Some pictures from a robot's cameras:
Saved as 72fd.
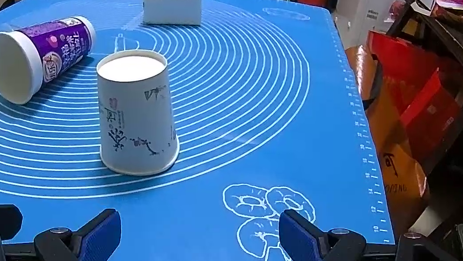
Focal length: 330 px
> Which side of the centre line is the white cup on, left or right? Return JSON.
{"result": "left"}
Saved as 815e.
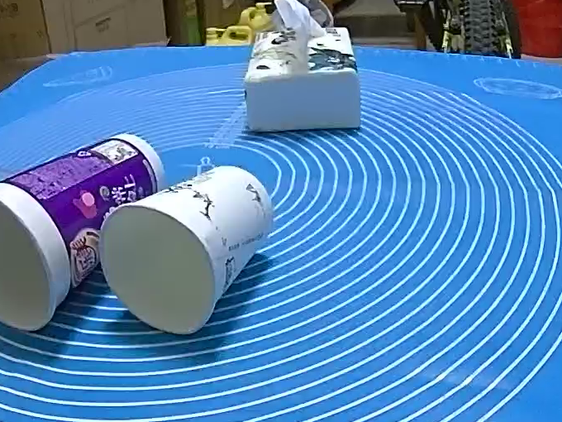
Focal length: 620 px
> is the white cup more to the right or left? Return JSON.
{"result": "left"}
